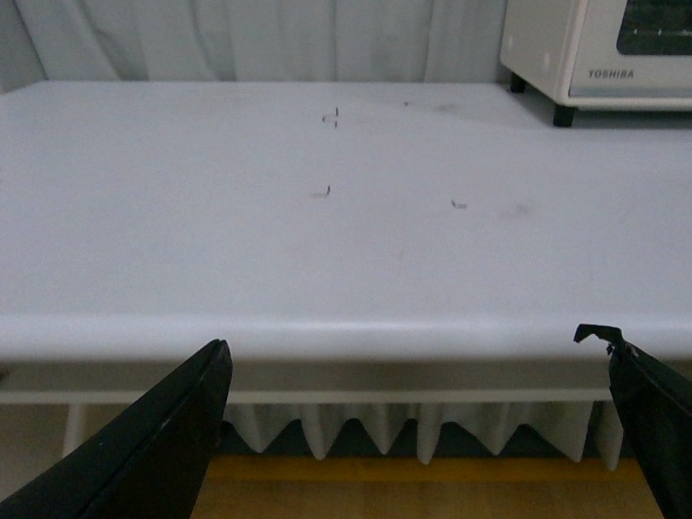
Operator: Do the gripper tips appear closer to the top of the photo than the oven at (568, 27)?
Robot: Nope.
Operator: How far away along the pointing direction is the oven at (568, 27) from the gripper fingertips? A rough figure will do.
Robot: Approx. 39 cm.
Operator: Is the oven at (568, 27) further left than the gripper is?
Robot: Nope.
